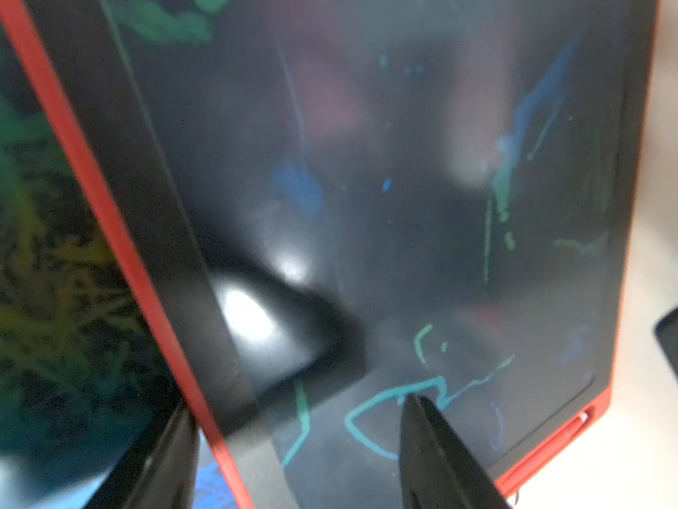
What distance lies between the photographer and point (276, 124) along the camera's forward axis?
2.97 inches

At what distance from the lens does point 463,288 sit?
11.7 cm

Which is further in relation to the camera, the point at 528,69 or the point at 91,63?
the point at 528,69

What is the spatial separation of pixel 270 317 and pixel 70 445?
0.049 m

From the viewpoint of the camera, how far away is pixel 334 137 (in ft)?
0.270

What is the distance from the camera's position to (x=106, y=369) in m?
0.082

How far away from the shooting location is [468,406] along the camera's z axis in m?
0.134

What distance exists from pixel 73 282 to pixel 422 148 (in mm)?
76

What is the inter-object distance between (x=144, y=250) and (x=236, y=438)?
0.152 feet

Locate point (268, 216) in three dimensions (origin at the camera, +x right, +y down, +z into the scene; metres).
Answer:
(-0.014, -0.007, 0.081)

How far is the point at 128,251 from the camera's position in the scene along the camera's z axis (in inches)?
2.71

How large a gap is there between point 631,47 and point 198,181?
0.374 ft

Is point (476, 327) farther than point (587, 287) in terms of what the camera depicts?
No

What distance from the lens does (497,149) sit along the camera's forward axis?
0.106m

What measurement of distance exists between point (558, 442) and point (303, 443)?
4.61 inches

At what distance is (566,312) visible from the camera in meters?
0.147

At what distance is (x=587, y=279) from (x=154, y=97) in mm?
139

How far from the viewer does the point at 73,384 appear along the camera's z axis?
0.079 meters

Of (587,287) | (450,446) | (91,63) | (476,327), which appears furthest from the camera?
(587,287)

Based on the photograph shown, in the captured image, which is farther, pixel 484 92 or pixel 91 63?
pixel 484 92

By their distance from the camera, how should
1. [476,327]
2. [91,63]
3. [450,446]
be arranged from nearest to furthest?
[91,63], [450,446], [476,327]

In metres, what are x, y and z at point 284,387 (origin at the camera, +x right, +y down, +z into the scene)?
(-0.013, 0.028, 0.095)

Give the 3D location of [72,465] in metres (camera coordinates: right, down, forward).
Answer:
(-0.057, 0.042, 0.083)
